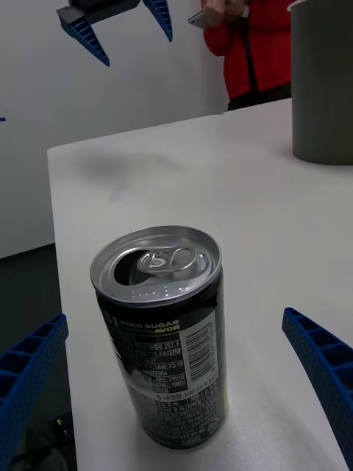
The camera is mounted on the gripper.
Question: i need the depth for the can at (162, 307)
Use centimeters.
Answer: About 9.5 cm.

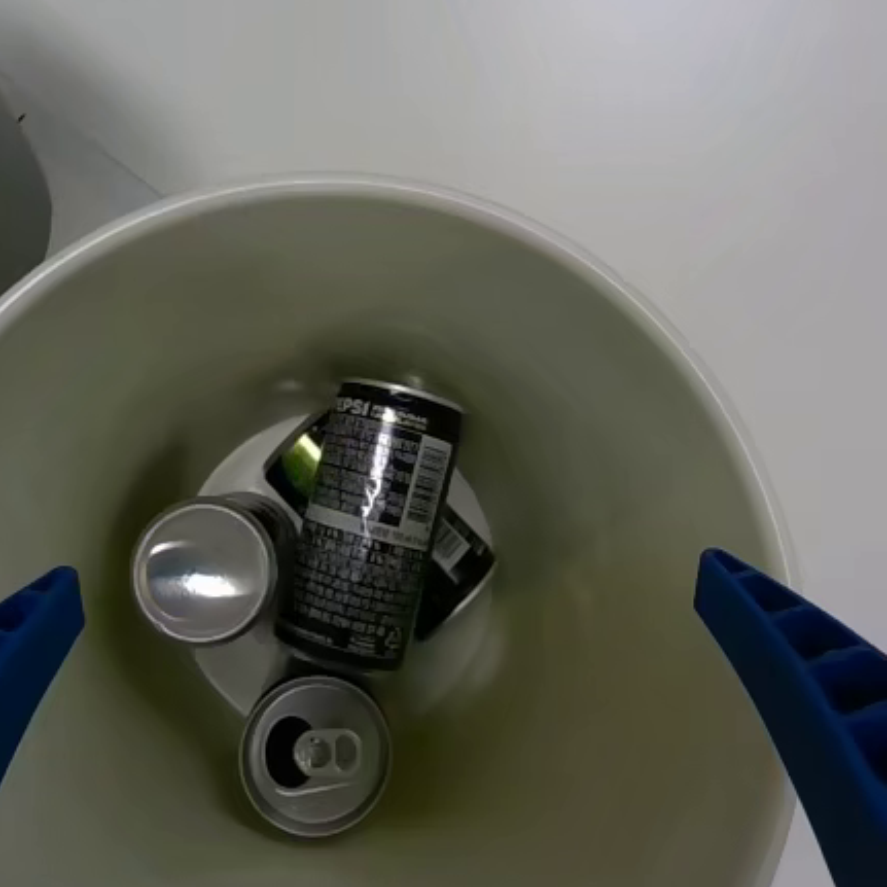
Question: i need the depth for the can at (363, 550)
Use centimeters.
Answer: About 29.5 cm.

